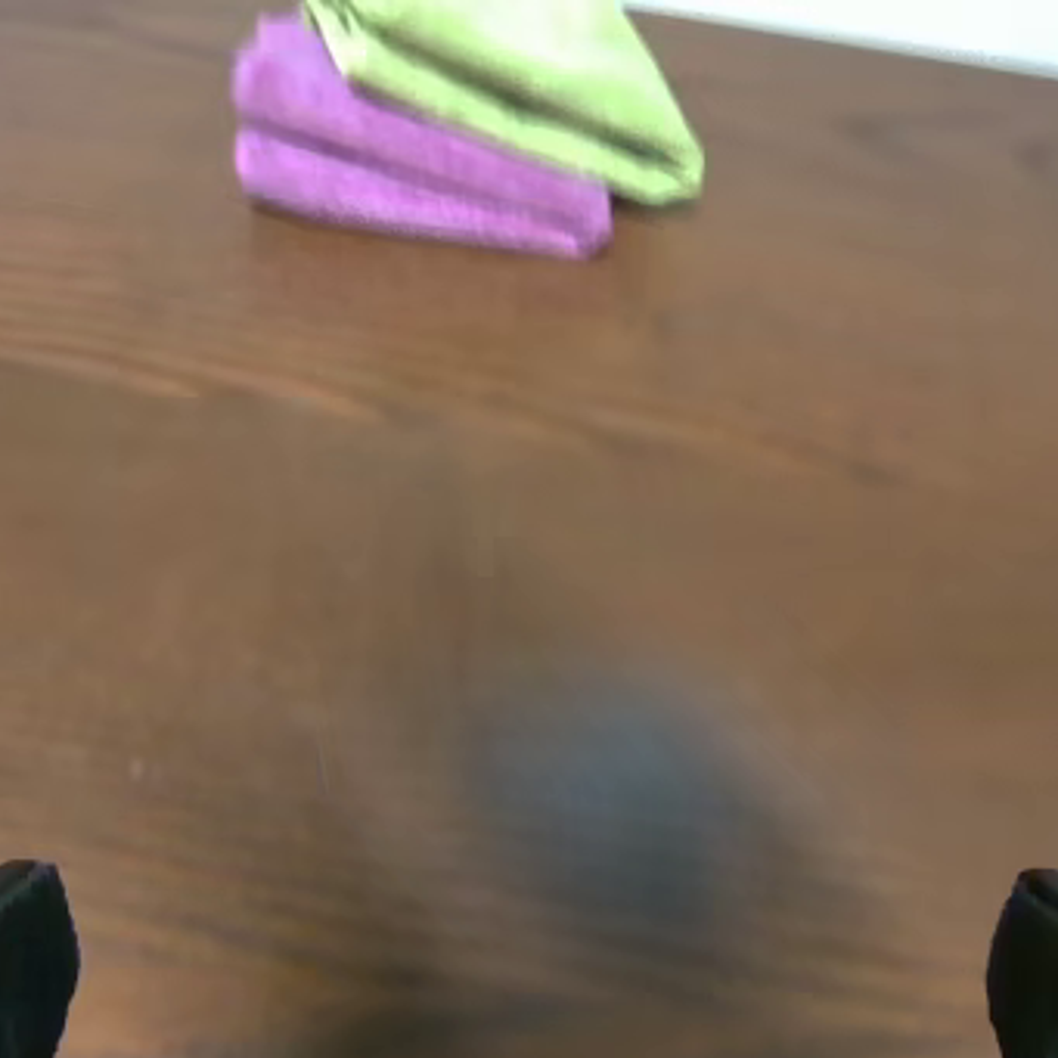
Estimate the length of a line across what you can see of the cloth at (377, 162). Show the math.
Actual size ≈ 13.0 cm
Endpoints: (234, 84), (544, 253)
Apparent size = √((544 - 234)² + (253 - 84)²) = 353 px
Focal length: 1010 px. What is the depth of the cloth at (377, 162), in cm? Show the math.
Depth = focal length · actual size / apparent size = 1010 · 13.0 / 353 = 37.2 cm
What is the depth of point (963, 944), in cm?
25.3
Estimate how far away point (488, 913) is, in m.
0.244
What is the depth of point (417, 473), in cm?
32.6
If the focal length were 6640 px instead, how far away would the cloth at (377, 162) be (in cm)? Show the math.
Depth = focal length · actual size / apparent size = 6640 · 13.0 / 353 = 244.5 cm
